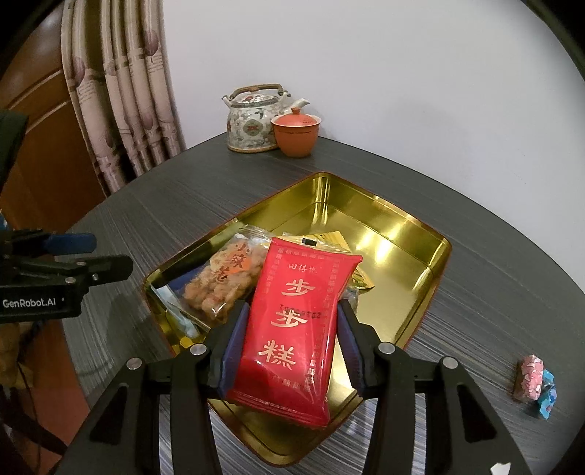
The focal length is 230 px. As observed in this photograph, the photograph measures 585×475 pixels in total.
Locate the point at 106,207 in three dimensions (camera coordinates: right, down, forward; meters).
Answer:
(-0.355, -0.078, 0.321)

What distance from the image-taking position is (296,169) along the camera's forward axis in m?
0.362

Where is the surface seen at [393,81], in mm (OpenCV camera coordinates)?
(181, -297, 289)

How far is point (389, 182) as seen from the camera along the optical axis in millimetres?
339

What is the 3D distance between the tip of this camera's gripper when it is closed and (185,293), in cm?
7.8

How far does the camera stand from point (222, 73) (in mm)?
499

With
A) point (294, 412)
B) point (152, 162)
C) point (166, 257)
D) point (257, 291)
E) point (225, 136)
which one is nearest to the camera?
point (294, 412)

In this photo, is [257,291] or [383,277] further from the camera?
[383,277]

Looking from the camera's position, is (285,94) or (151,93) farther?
(151,93)

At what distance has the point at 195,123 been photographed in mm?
738

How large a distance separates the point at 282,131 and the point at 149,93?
0.787 metres

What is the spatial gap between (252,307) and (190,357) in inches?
1.98

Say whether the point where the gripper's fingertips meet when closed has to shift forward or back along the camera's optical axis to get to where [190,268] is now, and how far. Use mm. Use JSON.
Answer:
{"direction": "forward", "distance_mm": 59}

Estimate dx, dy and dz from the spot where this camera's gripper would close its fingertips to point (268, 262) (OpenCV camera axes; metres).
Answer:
(-0.015, -0.028, 0.005)

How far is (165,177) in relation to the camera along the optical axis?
0.370 metres

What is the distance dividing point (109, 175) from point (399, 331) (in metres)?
1.042

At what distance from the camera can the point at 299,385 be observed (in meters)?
0.092

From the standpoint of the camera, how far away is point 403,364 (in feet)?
0.214

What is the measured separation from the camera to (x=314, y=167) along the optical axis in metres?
0.365

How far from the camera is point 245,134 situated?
0.381 meters

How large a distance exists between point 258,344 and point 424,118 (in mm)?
421

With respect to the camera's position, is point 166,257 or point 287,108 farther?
point 287,108

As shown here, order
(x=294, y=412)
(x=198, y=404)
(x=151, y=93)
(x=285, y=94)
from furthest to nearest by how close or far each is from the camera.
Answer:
(x=151, y=93), (x=285, y=94), (x=294, y=412), (x=198, y=404)

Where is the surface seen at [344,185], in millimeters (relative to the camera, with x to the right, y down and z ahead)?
(61, -72, 249)

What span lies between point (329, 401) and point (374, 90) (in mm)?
466

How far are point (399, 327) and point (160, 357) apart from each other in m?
0.216

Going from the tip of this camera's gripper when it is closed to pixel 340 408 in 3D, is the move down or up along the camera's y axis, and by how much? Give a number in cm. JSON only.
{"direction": "down", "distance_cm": 8.3}
